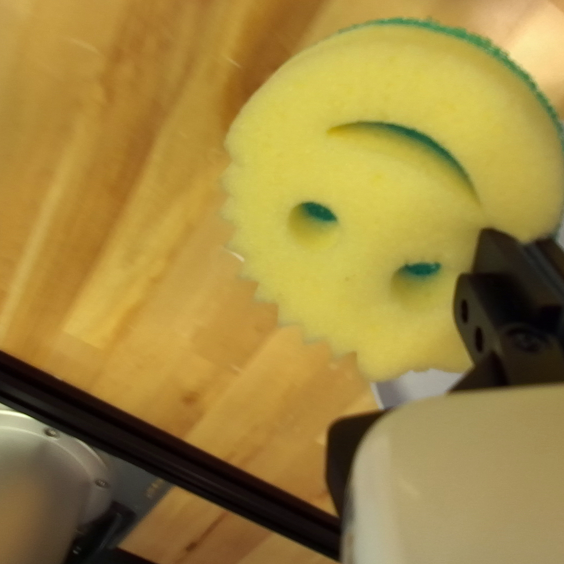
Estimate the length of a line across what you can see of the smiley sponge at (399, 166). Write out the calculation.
True size ≈ 9.4 cm
Opposite edges: (299, 326), (480, 38)
Apparent size = √((480 − 299)² + (326 − 38)²) = 340 px
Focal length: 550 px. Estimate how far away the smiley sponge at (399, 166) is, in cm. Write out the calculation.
Distance = focal length × true size ÷ apparent size = 550 × 9.4 ÷ 340 = 15.2 cm
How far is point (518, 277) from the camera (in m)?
0.126
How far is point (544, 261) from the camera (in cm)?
13.2
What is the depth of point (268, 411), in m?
0.356
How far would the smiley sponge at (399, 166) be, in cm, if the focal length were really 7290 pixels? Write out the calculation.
Distance = focal length × true size ÷ apparent size = 7290 × 9.4 ÷ 340 = 201.5 cm
